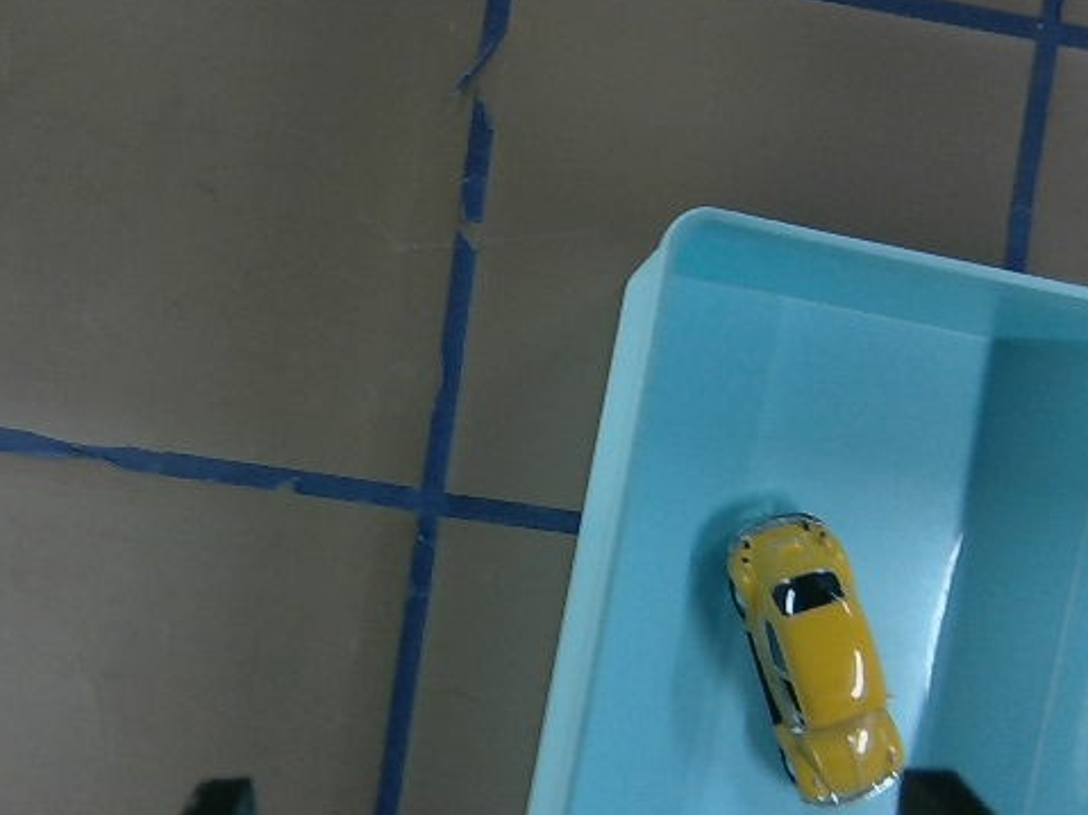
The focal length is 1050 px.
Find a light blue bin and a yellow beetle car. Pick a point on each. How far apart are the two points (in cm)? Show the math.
Light blue bin: at (998, 432), depth ≈ 45.8 cm
Yellow beetle car: at (791, 580), depth ≈ 42.2 cm
Difference across the image ≈ 11.6 cm
Depth difference = 45.8 − 42.2 = 3.6 cm
Straight-line distance = √(difference across the image² + depth difference²) = √(11.6² + 3.6²) = 12.1 cm
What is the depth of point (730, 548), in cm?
44.3
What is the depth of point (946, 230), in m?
0.452
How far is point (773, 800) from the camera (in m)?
0.461
